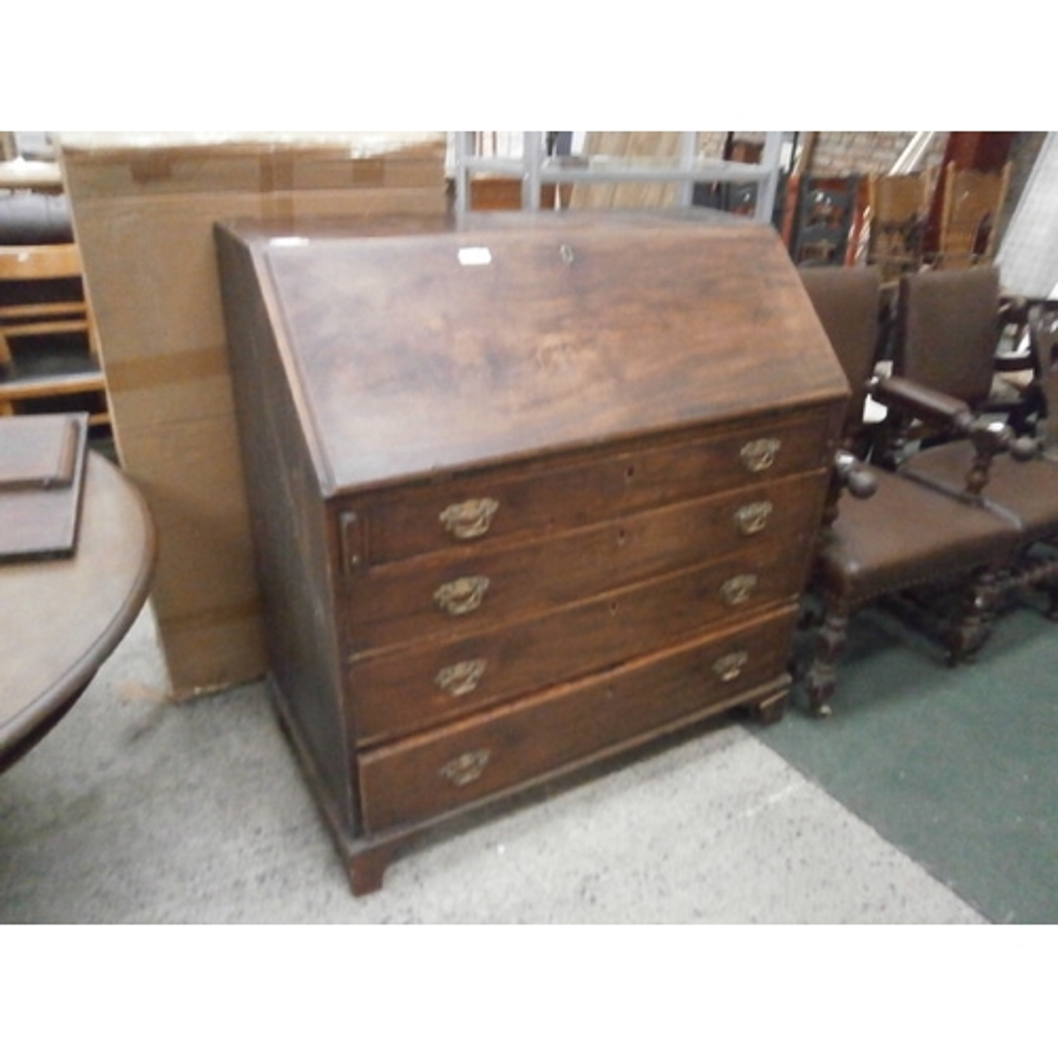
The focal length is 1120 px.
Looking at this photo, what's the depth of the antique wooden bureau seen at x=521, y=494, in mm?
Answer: Estimated at 1867 millimetres.
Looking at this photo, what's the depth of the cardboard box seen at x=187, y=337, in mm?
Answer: Estimated at 2156 millimetres.
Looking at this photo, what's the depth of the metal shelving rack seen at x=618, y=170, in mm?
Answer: Estimated at 2658 millimetres.
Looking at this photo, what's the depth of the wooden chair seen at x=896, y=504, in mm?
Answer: Estimated at 2620 millimetres.
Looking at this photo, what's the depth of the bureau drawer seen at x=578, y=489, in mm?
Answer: Estimated at 1924 millimetres.
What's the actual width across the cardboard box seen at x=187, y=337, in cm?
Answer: I'd say 70.5 centimetres.
